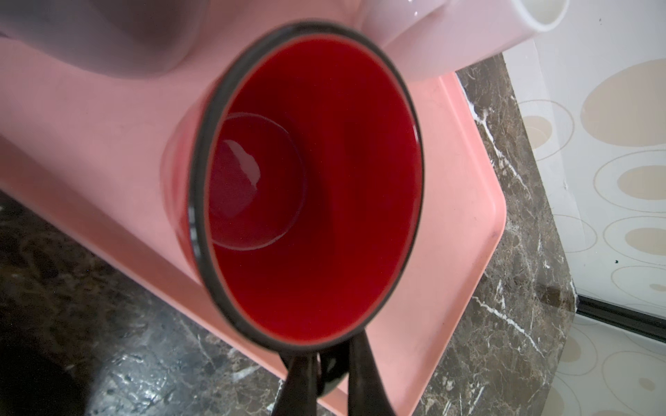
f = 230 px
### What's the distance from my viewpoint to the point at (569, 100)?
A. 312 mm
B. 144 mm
A. 312 mm

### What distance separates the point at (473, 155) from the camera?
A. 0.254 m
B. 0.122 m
A. 0.254 m

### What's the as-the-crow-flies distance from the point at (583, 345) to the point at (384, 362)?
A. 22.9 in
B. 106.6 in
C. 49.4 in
A. 22.9 in

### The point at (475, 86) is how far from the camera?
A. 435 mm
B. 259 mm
B. 259 mm

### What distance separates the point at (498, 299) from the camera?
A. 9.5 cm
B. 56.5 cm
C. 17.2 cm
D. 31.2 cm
D. 31.2 cm

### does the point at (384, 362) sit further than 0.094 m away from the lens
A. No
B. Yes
B. Yes

